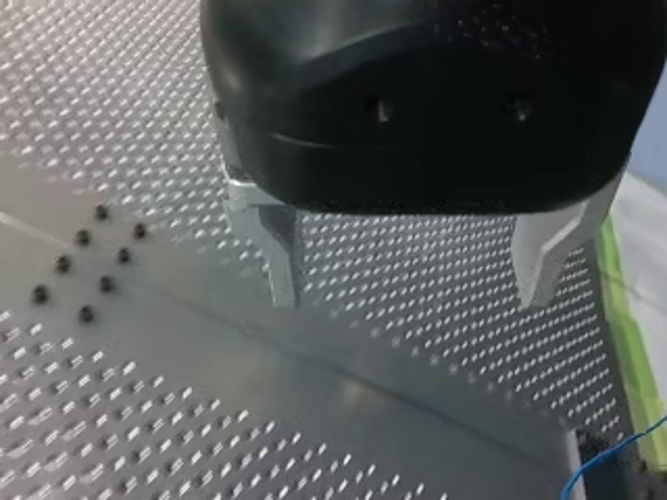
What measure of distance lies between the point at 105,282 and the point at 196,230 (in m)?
0.10

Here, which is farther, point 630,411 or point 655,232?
point 655,232

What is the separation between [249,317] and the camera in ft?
1.58

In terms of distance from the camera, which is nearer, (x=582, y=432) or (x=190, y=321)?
(x=190, y=321)

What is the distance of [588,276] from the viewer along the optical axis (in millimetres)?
779

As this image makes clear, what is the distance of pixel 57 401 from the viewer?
375mm

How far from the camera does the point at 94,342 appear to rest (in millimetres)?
411

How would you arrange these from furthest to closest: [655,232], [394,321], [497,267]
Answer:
[655,232] > [497,267] > [394,321]

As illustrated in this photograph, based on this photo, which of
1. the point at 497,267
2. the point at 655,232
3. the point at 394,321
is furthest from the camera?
the point at 655,232

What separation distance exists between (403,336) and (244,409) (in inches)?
6.86

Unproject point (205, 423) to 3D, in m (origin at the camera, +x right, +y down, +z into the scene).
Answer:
(-0.082, 0.112, 0.407)

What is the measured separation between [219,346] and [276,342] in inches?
1.80

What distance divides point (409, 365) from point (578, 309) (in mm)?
289

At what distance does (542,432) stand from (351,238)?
0.25m

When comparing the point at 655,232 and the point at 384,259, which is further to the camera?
the point at 655,232

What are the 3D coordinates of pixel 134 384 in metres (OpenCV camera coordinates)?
(-0.125, 0.085, 0.404)

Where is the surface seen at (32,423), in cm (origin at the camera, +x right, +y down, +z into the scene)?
(-16.7, 9.7, 35.9)

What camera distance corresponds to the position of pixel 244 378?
1.457ft

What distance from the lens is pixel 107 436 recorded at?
0.37 meters

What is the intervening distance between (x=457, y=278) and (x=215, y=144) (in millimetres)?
273

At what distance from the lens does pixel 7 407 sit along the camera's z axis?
1.181 feet

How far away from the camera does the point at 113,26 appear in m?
0.65

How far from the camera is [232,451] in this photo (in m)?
0.40
